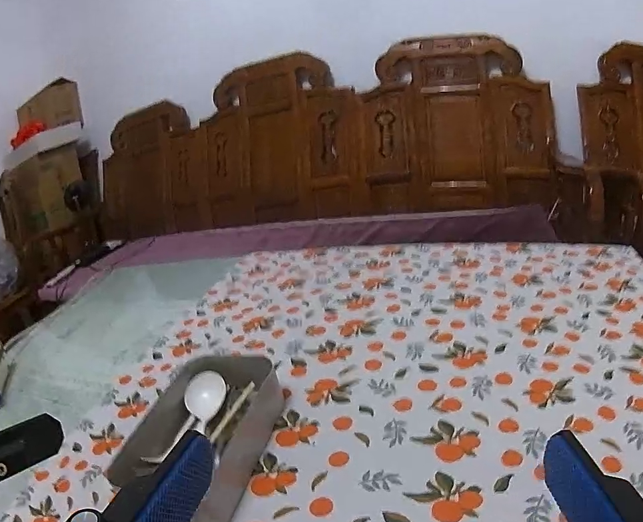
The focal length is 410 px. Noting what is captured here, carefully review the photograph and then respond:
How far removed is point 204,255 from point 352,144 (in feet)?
2.178

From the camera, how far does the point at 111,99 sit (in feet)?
6.205

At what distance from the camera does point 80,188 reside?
175.9cm

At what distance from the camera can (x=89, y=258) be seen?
68.46 inches

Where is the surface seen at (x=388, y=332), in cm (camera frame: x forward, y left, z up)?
(54.9, -9.1, -9.7)

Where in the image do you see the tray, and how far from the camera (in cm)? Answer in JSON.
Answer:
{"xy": [238, 472], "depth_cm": 33.4}

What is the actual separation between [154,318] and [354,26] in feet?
4.141

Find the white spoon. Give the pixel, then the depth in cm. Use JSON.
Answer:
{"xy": [205, 393], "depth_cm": 45.0}

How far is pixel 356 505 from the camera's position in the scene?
304mm

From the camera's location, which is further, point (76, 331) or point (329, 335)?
point (76, 331)

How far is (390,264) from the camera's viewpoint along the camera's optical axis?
763mm

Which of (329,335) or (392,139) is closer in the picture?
(329,335)

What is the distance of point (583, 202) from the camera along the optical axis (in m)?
0.801

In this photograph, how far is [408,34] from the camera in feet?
4.370

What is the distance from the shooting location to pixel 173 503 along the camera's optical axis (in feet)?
0.283

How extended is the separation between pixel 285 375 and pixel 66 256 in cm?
176.8

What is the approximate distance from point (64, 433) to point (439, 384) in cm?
51.9

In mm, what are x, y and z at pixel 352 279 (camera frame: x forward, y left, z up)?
(728, -55, -34)

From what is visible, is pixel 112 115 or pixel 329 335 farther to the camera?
pixel 112 115
